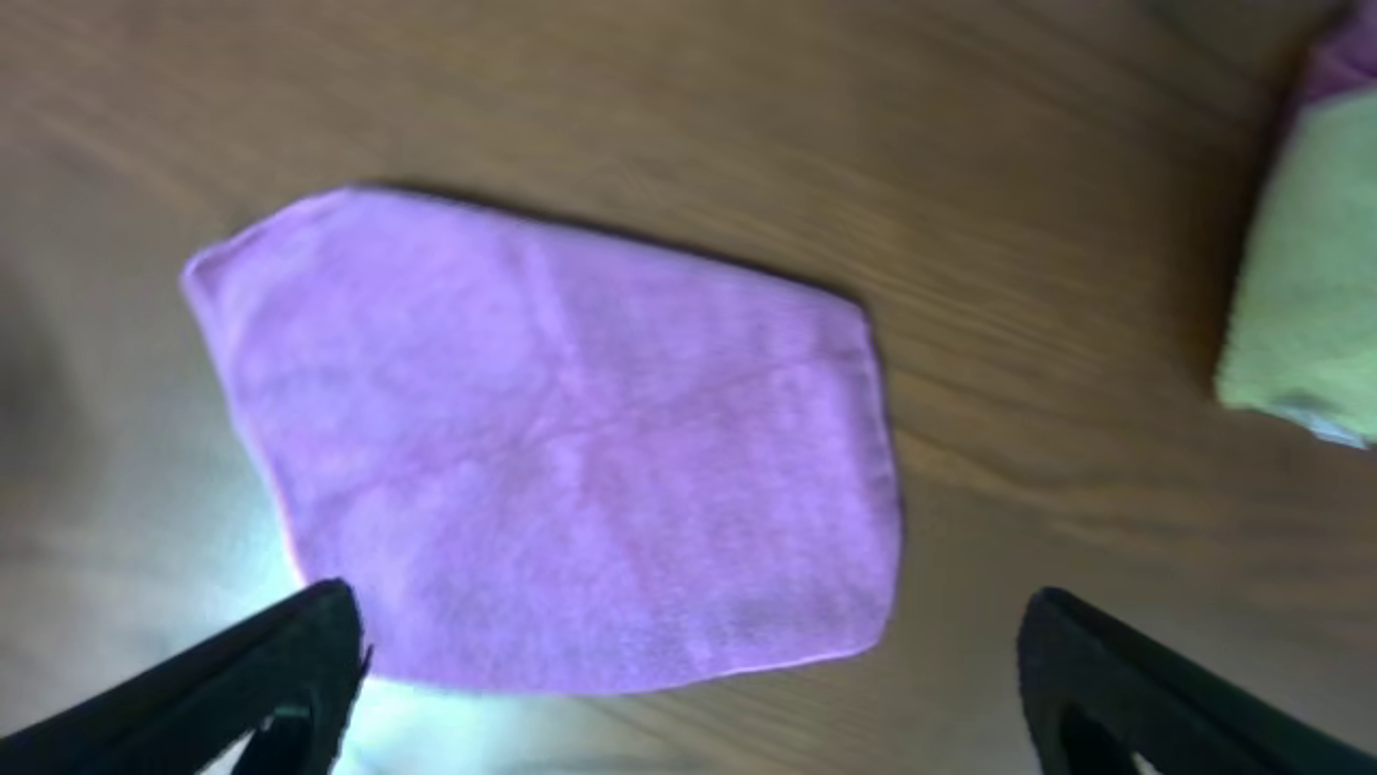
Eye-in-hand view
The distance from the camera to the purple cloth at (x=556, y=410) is 340 millimeters.
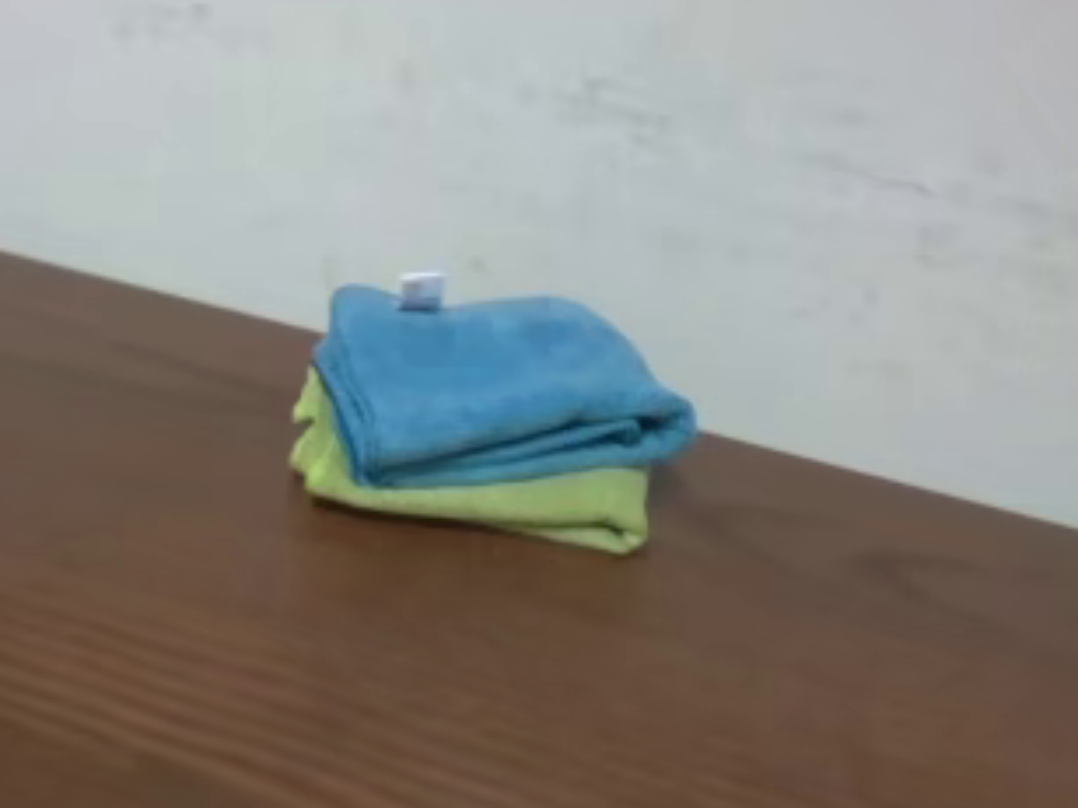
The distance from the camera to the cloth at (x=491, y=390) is 488 millimeters.
